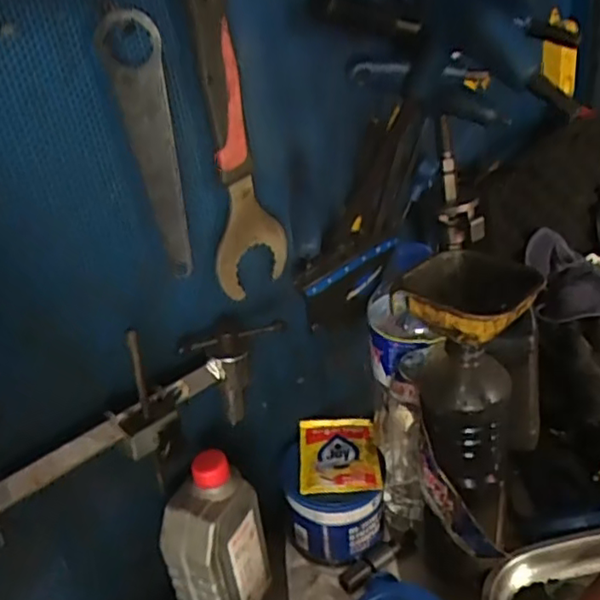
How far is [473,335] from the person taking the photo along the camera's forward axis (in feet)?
1.47

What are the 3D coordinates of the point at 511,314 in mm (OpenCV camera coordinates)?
(146, 10, 432)

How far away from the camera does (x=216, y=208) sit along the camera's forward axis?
50.0 cm

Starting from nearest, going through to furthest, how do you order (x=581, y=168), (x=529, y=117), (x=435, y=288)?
(x=435, y=288) → (x=529, y=117) → (x=581, y=168)

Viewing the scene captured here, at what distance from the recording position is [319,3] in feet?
1.65

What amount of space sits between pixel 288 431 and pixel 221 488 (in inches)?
6.23

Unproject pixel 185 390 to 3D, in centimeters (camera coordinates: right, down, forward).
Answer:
(-9.3, 7.3, 50.7)

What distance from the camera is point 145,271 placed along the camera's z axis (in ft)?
1.53

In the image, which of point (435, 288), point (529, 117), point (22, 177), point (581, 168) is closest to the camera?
point (22, 177)

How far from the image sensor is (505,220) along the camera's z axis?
790mm

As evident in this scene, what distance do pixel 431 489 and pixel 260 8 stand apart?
0.42 m

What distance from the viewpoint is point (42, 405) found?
1.513 feet

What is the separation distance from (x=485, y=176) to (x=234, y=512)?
0.47m

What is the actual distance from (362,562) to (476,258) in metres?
0.32

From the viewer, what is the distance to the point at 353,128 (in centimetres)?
52.5

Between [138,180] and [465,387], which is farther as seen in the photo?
[465,387]

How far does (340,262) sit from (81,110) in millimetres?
260

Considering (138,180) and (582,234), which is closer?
(138,180)

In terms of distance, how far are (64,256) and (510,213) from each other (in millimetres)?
554

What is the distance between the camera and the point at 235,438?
60.0 centimetres

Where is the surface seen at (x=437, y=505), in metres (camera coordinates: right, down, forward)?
(0.117, 0.175, 0.534)

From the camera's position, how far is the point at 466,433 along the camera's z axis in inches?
19.98

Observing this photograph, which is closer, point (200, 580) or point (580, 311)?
point (200, 580)
